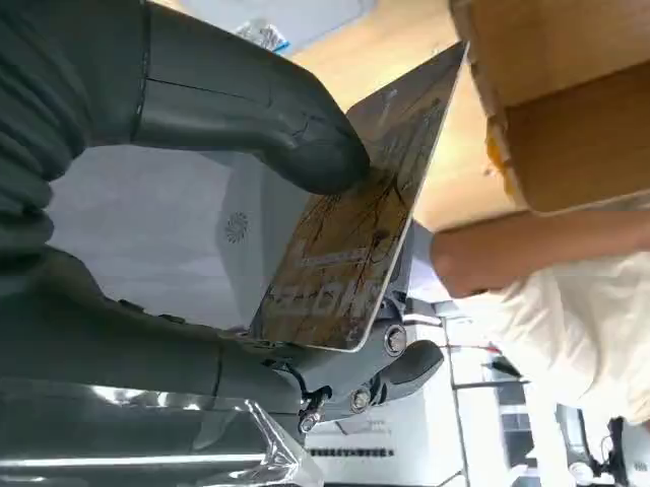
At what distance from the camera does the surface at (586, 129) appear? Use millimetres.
206 mm.

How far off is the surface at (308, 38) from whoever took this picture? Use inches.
9.5 in.

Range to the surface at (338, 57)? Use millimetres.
299 mm.

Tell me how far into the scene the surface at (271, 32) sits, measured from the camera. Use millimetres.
235 mm.

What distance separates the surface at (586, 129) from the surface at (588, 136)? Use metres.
0.004 m.

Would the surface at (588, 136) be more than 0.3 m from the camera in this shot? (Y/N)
N.

